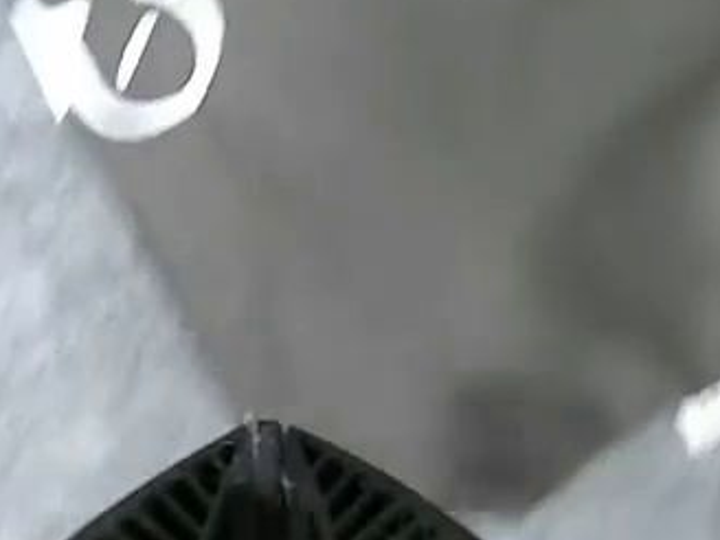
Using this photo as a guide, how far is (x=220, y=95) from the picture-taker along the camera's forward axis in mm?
199

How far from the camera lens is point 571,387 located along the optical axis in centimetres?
21.7

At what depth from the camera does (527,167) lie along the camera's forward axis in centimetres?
20.7

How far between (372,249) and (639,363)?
0.06 metres

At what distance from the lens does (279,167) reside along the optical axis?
0.665 feet

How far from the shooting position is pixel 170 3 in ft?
0.64

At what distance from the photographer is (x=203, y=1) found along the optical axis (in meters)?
0.20

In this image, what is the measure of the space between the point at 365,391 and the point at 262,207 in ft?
0.15

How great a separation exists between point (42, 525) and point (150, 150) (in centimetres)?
8.6

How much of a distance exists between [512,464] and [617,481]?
0.03 meters

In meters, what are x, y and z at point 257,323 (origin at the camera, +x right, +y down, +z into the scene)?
(-0.022, 0.011, 0.209)

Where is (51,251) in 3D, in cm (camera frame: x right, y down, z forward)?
(-6.3, -0.4, 20.2)

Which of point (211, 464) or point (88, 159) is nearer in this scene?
point (211, 464)

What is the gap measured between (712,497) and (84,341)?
144 mm

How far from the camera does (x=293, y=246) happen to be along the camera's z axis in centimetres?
20.6

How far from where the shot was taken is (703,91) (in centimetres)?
20.7

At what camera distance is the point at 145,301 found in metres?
0.21

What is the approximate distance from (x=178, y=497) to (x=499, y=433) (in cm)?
11.6

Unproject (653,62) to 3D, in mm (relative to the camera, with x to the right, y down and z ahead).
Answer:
(58, -41, 203)
